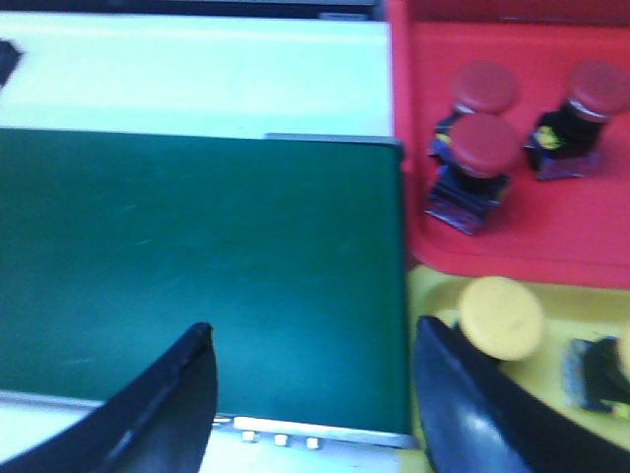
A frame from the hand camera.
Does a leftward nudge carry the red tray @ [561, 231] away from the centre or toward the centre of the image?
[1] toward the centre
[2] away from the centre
1
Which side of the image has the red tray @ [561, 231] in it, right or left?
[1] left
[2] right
2
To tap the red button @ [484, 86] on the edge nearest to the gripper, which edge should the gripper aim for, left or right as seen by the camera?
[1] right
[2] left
2
